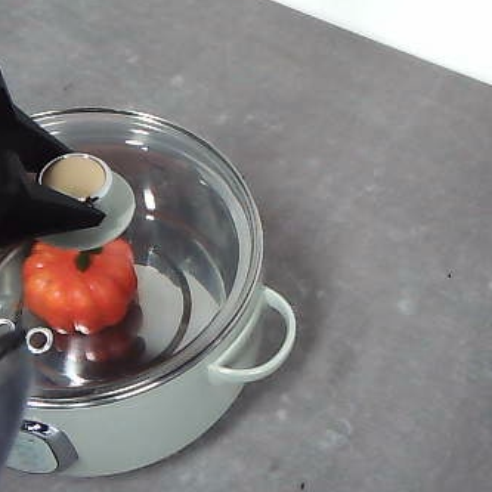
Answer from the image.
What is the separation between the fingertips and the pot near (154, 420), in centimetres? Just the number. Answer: 31.1
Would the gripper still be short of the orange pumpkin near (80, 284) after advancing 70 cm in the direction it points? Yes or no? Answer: No.
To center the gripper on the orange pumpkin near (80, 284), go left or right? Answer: left
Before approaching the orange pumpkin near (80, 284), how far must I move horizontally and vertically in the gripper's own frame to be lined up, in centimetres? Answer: 12.9 left, 13.9 down
